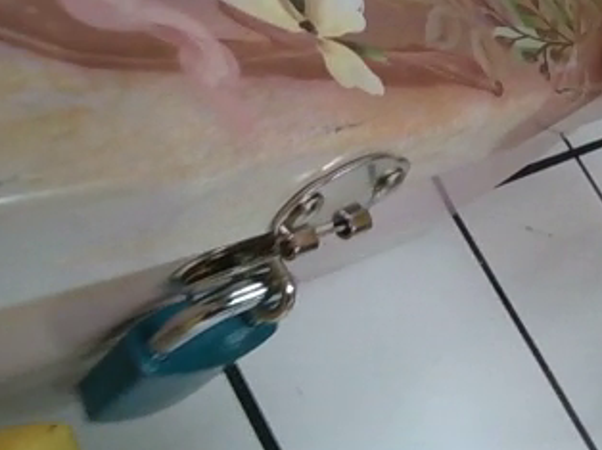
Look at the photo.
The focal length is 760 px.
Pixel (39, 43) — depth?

Approximately 2.8 in.

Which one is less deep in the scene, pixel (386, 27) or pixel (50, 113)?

Pixel (50, 113).

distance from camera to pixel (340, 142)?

Approximately 3.5 in.

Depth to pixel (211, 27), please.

Approximately 3.3 in.

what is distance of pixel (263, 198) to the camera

Approximately 3.5 in.

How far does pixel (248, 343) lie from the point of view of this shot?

Approximately 4.7 in.

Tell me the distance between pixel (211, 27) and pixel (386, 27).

Approximately 1.2 in.

